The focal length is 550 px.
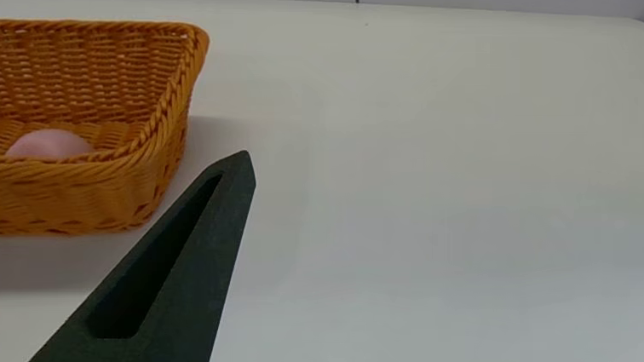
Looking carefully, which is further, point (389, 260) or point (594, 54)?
point (594, 54)

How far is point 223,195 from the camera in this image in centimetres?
11.0

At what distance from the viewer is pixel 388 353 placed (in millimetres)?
297

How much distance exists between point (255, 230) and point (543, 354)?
0.200 meters

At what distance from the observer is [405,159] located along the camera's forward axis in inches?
16.95

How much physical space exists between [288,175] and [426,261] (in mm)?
132

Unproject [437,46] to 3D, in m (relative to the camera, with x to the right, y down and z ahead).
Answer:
(0.126, -0.146, 0.584)

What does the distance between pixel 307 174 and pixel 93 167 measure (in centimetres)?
14.7

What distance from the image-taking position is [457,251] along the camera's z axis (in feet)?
1.151

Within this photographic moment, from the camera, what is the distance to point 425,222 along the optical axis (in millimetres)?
373

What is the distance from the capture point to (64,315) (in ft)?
1.111

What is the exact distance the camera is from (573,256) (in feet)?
1.108

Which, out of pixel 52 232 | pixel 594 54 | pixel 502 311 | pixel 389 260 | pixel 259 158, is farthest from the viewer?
pixel 594 54

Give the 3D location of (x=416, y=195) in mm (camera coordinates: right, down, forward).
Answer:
(70, 11, 397)

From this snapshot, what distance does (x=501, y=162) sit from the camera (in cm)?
42.0

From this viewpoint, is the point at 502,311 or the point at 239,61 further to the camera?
the point at 239,61

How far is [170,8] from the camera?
69.8 centimetres

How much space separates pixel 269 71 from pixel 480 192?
0.849ft

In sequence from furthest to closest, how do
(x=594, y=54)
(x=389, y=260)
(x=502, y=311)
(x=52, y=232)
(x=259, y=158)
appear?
1. (x=594, y=54)
2. (x=259, y=158)
3. (x=52, y=232)
4. (x=389, y=260)
5. (x=502, y=311)

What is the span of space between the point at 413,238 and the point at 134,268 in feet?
0.939

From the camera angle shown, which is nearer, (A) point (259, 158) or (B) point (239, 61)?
(A) point (259, 158)

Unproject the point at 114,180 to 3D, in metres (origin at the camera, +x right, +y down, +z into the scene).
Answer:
(-0.119, 0.000, 0.346)

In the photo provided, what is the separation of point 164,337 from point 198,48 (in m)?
0.383
